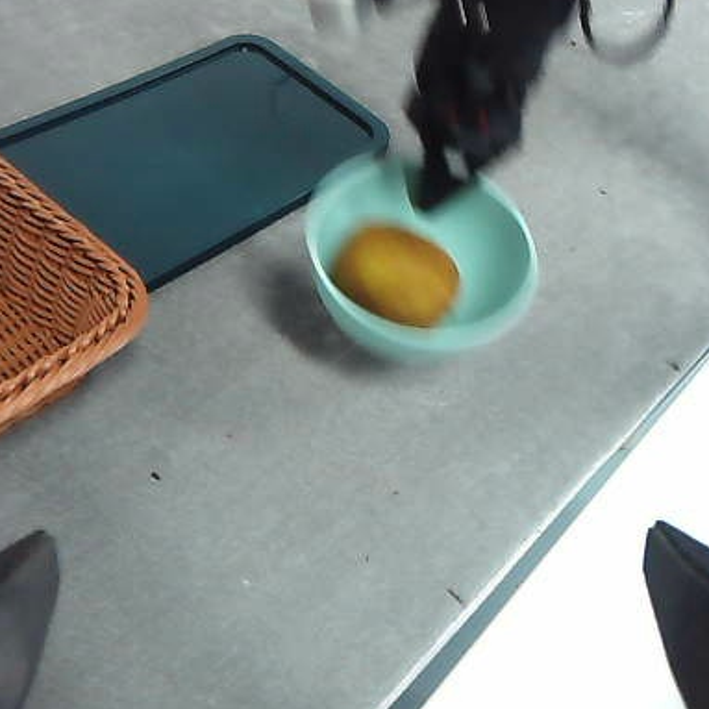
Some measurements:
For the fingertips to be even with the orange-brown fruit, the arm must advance 33.8 cm.
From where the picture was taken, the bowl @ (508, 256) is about 47.8 cm away.
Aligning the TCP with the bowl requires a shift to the right.
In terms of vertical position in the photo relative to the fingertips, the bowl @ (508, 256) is further up.
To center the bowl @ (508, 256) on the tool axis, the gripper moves 8.6 cm to the right and 4.8 cm down.
